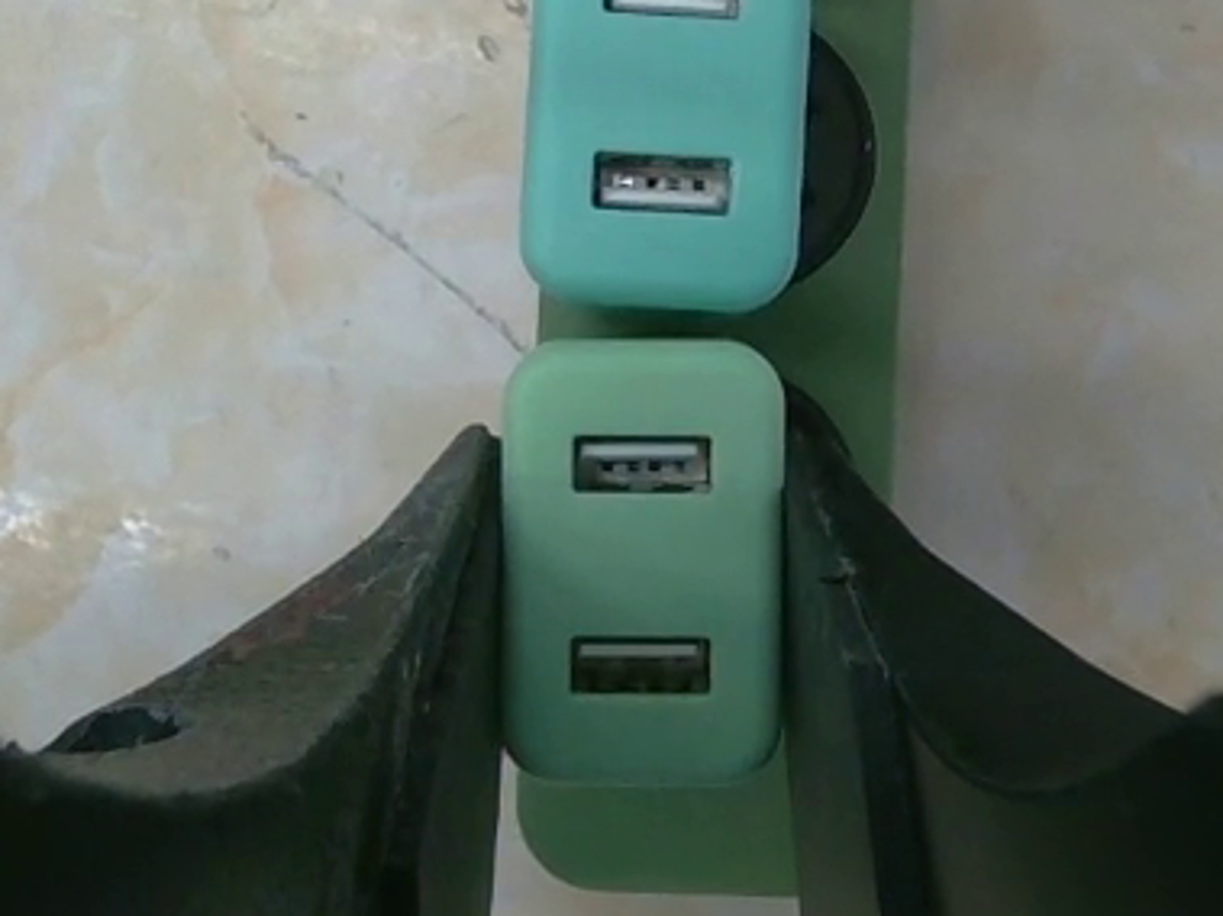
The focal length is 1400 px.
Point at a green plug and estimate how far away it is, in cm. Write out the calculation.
Position in the image: (637, 572)
Opposite edges: (643, 340), (643, 788)
Apparent size = 788 - 340 = 448 px
Physical size: about 4.0 cm
Depth = focal length * physical size / apparent size = 1400 * 4.0 / 448 = 12.5 cm
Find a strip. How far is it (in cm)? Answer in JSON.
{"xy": [879, 330], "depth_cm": 17.3}
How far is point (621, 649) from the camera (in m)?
0.124
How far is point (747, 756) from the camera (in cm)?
12.3
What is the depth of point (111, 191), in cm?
20.9
